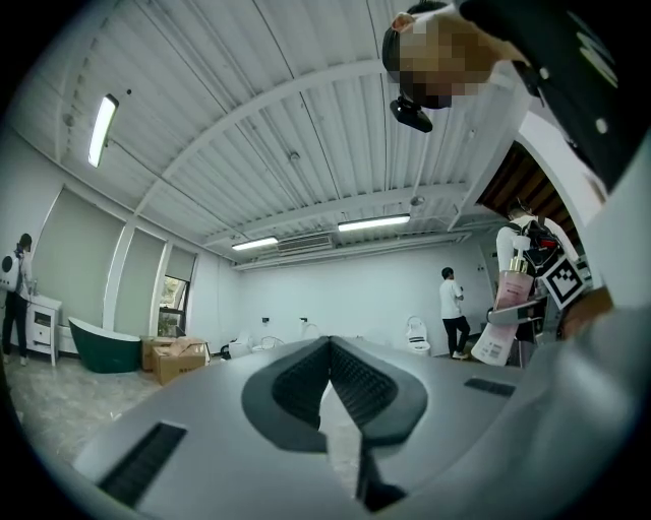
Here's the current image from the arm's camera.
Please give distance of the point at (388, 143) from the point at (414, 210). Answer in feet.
Roughly 5.1 feet.
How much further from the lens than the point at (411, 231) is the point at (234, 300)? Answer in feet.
Approximately 2.5 feet.
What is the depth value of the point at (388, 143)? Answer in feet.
Its depth is about 4.7 feet.
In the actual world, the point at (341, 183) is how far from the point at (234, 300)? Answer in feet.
Looks like 13.6 feet.
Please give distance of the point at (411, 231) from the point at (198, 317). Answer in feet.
Somewhere around 17.9 feet.
